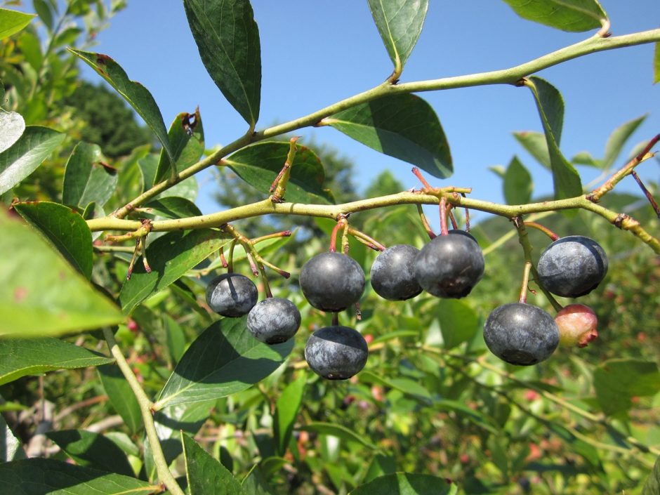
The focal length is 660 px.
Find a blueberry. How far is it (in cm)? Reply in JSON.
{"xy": [521, 333], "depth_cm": 13.7}
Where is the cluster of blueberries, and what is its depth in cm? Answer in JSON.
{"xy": [406, 283], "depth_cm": 14.8}
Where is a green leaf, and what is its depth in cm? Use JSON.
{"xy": [222, 364], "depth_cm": 17.0}
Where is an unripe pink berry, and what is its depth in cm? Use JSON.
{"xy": [576, 325], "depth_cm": 14.8}
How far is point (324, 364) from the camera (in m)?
0.151
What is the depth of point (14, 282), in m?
0.075
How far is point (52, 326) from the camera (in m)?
0.074
